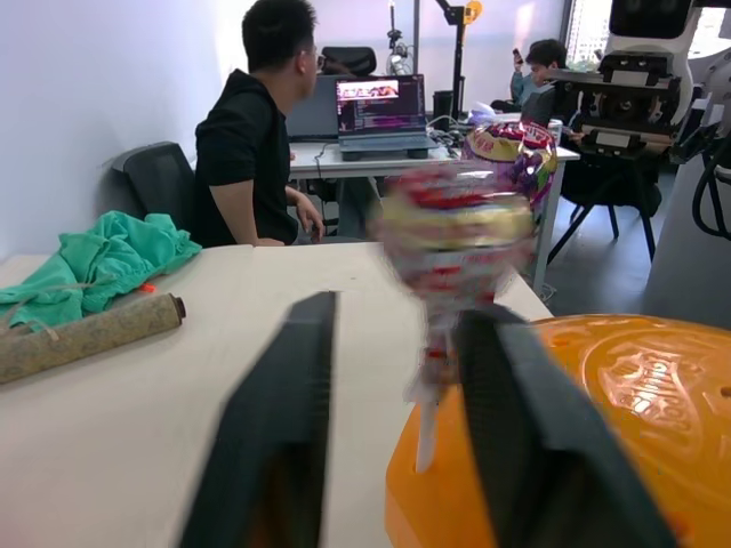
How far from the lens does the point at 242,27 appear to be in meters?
1.042

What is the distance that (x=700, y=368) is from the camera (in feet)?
0.446

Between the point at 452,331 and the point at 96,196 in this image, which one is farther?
the point at 96,196

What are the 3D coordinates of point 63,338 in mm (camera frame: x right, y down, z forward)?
(-315, 67, 469)

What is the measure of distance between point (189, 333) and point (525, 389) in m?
0.504

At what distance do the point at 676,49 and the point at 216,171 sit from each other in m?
0.857

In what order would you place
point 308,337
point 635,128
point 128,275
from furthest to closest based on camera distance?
point 128,275
point 635,128
point 308,337

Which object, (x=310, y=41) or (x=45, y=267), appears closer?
(x=45, y=267)

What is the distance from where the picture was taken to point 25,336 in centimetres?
46.1

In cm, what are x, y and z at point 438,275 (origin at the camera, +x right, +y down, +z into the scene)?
(1.5, 0.0, 8.9)

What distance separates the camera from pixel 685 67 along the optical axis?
0.241 meters

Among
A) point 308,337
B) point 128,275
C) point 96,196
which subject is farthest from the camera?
point 96,196

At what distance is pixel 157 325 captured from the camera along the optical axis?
0.515m

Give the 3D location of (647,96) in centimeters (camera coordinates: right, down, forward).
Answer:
(14.9, -9.4, 23.4)

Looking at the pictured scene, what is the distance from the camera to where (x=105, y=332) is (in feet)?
1.601

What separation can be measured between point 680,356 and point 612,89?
159mm

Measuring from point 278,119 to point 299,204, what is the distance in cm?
26.9

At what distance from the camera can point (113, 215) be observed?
2.253 ft

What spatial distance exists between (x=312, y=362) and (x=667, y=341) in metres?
0.133

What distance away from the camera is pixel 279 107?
112.7cm

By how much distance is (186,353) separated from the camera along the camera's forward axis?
0.479m

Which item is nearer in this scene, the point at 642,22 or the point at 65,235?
the point at 642,22

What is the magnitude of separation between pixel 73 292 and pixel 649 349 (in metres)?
0.591
